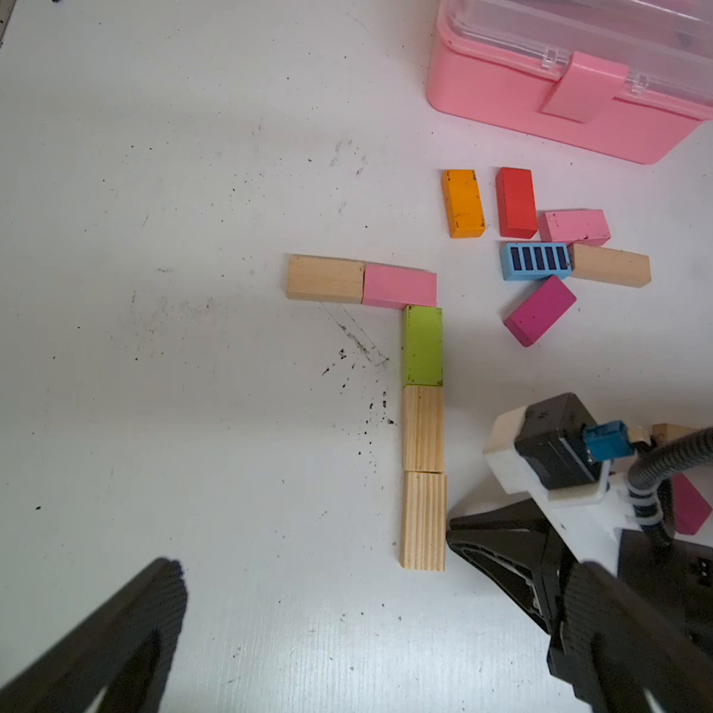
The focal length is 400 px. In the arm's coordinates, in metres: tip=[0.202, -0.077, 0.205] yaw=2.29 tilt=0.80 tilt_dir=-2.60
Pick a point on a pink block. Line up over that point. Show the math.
Pink block: pixel (529, 322)
Where the gripper would land: (330, 521)
Offset right in the image ≈ 0.156 m
Offset up in the image ≈ 0.141 m
Image right, in the arm's axes = (cos(yaw), sin(yaw)) = (cos(2.29), sin(2.29)) = (-0.659, 0.752)
Image up, in the arm's axes = (-sin(yaw), cos(yaw)) = (-0.752, -0.659)
Move = offset right · image right + offset up · image up = 0.156 · (-0.659, 0.752) + 0.141 · (-0.752, -0.659) = (-0.209, 0.024) m
Goal = tip + move = (0.202, -0.077) + (-0.209, 0.024) = (-0.007, -0.053) m
Distance to move = √((-0.209)² + 0.024²) = 0.210 m
Lined up to begin with (within 0.02 m)? 0.210 ≥ 0.02, so no
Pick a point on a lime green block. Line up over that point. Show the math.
Lime green block: pixel (422, 318)
Where the gripper would land: (330, 521)
Offset right in the image ≈ 0.066 m
Offset up in the image ≈ 0.140 m
Image right, in the arm's axes = (cos(yaw), sin(yaw)) = (cos(2.29), sin(2.29)) = (-0.659, 0.752)
Image up, in the arm's axes = (-sin(yaw), cos(yaw)) = (-0.752, -0.659)
Move = offset right · image right + offset up · image up = 0.066 · (-0.659, 0.752) + 0.140 · (-0.752, -0.659) = (-0.149, -0.043) m
Goal = tip + move = (0.202, -0.077) + (-0.149, -0.043) = (0.053, -0.120) m
Distance to move = √((-0.149)² + (-0.043)²) = 0.155 m
Lined up to begin with (within 0.02 m)? 0.155 ≥ 0.02, so no
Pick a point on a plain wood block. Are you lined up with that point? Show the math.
Plain wood block: pixel (425, 486)
Where the gripper would land: (330, 521)
Offset right in the image ≈ 0.066 m
Offset up in the image ≈ 0.022 m
Image right, in the arm's axes = (cos(yaw), sin(yaw)) = (cos(2.29), sin(2.29)) = (-0.659, 0.752)
Image up, in the arm's axes = (-sin(yaw), cos(yaw)) = (-0.752, -0.659)
Move = offset right · image right + offset up · image up = 0.066 · (-0.659, 0.752) + 0.022 · (-0.752, -0.659) = (-0.060, 0.035) m
Goal = tip + move = (0.202, -0.077) + (-0.060, 0.035) = (0.142, -0.042) m
Distance to move = √((-0.060)² + 0.035²) = 0.069 m
Lined up (within 0.02 m)? 0.069 ≥ 0.02, so no
